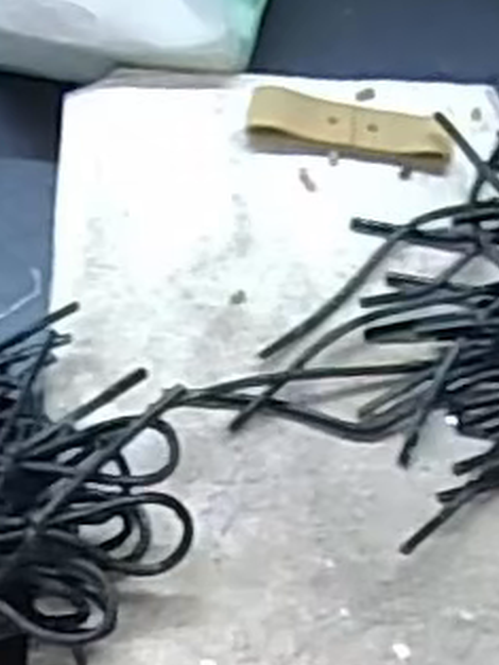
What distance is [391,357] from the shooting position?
327mm

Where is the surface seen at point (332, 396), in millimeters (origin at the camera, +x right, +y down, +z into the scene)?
(22, 17, 321)

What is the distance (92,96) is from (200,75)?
3.5 centimetres

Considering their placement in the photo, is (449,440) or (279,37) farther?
(279,37)

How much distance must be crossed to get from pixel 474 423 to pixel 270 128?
105 mm

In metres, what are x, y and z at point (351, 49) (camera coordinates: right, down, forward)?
(0.035, -0.098, 0.414)

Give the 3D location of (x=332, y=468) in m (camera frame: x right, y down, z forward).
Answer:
(0.021, 0.035, 0.312)

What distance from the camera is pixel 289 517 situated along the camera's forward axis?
0.999 feet

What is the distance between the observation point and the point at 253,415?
0.315 m

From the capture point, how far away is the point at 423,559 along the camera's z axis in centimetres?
30.1

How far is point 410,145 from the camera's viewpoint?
354 mm

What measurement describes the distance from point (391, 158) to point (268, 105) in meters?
0.040

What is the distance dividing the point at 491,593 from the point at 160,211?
0.456ft

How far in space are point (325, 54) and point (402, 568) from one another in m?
0.191

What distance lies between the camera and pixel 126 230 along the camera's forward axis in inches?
13.49

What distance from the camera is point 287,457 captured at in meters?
0.312

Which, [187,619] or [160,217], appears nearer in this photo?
[187,619]

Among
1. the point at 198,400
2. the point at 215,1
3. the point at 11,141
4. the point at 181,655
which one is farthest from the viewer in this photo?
the point at 11,141

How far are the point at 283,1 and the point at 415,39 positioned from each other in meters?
0.048

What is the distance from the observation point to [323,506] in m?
0.307

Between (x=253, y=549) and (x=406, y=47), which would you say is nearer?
(x=253, y=549)

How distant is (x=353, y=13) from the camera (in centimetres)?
42.3

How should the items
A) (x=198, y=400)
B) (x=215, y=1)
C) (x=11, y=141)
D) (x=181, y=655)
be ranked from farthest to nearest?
(x=11, y=141), (x=215, y=1), (x=198, y=400), (x=181, y=655)
